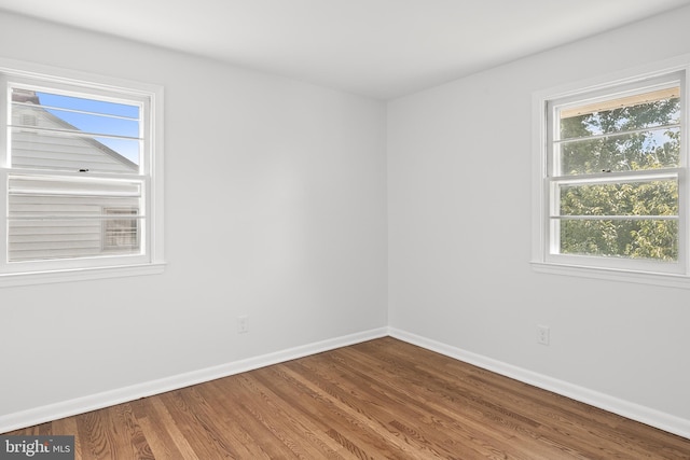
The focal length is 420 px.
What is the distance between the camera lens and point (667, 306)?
2.56 meters

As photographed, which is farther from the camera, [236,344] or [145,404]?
[236,344]

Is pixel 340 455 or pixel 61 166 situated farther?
pixel 61 166

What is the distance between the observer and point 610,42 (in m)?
2.79

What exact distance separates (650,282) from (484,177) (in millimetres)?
1418

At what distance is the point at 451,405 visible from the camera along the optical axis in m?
2.86

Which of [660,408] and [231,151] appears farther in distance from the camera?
[231,151]

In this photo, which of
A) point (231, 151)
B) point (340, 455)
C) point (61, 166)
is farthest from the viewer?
point (231, 151)

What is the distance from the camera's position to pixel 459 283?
380 centimetres

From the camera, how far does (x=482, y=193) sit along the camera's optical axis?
360cm

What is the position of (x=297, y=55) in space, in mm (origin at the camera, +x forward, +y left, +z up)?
(3230, 366, 1333)

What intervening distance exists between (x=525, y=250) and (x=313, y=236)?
1.83 meters

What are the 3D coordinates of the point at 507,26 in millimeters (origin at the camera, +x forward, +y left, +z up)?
(2730, -1047, 1315)

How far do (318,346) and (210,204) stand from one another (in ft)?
5.46

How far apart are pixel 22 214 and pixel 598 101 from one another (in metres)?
3.87

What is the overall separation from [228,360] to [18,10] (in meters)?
2.71

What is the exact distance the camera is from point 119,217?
297cm

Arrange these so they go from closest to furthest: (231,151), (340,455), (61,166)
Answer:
(340,455) < (61,166) < (231,151)

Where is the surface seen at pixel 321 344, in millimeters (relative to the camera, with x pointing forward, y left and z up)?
(4012, 220, -1083)

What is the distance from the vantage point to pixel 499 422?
2627 mm

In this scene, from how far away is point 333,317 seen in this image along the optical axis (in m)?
4.13

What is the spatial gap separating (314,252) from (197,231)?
112 cm

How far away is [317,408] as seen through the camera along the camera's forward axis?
2.82 metres
